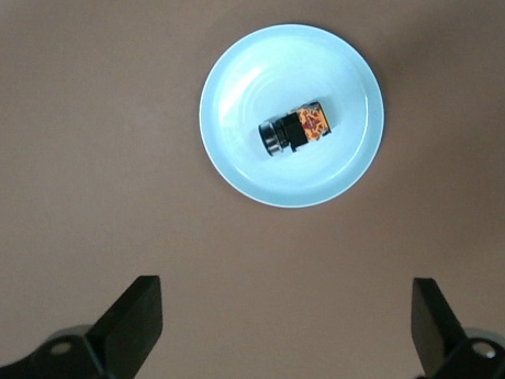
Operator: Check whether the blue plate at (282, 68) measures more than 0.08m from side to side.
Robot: Yep
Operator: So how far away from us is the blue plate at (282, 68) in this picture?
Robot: It's about 42.8cm away.
